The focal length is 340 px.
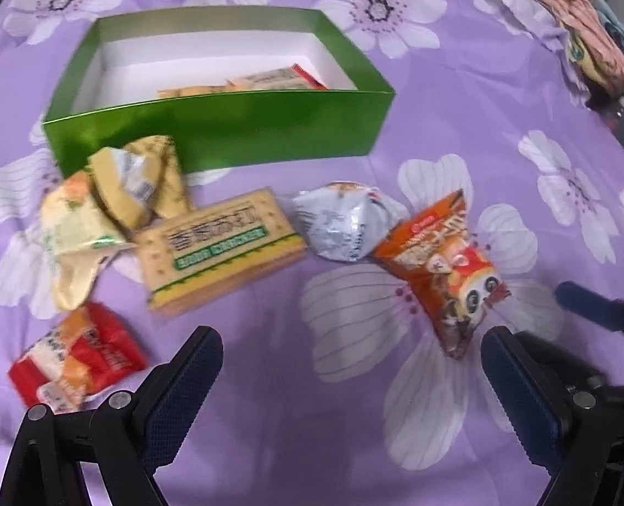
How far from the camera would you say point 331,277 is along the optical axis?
0.220 metres

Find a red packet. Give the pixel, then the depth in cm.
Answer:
(76, 356), 14.0 cm

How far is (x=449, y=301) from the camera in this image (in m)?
0.192

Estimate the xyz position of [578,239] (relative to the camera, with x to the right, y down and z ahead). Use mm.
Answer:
(316, -12, 312)

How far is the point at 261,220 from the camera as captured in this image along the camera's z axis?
21.6 cm

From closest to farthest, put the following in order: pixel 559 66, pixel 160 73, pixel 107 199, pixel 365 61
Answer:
pixel 107 199, pixel 365 61, pixel 160 73, pixel 559 66

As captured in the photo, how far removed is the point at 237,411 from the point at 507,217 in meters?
0.296

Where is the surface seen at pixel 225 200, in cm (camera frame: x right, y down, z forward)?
(-5.8, -3.4, 21.9)

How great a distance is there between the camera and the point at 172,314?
0.186m

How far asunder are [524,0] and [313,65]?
490mm

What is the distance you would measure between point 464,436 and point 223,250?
0.186 meters

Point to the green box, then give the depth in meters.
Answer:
(224, 128), 0.223 meters

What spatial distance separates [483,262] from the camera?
18.8cm

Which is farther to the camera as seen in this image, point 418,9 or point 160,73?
point 418,9

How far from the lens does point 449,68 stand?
463 millimetres

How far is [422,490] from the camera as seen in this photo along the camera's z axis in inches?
5.85

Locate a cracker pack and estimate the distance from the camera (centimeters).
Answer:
(219,243), 20.0 centimeters

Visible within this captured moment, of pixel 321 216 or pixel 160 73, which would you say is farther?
pixel 160 73

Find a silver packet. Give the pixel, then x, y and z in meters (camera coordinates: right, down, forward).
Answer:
(342,221), at (0.018, -0.019, 0.200)

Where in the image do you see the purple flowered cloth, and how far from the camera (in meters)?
(465, 123), 0.375 meters

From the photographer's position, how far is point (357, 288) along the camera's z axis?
21.9cm
